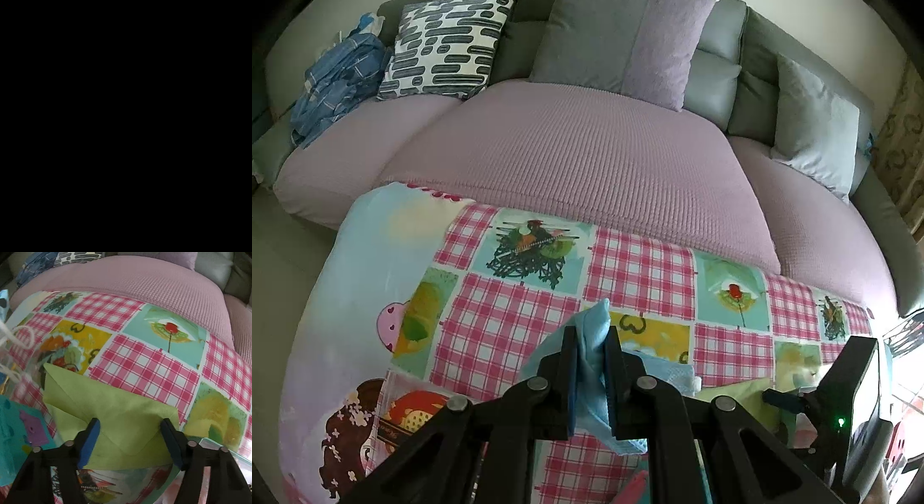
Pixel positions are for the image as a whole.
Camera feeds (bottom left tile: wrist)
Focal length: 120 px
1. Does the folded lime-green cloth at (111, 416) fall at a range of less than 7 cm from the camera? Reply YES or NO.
NO
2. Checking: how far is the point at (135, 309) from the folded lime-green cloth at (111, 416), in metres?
About 0.165 m, straight-line.
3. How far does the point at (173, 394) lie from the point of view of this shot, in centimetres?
Close to 12.5 cm.
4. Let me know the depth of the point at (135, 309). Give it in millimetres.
Around 173 mm.
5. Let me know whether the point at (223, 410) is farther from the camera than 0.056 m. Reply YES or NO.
YES
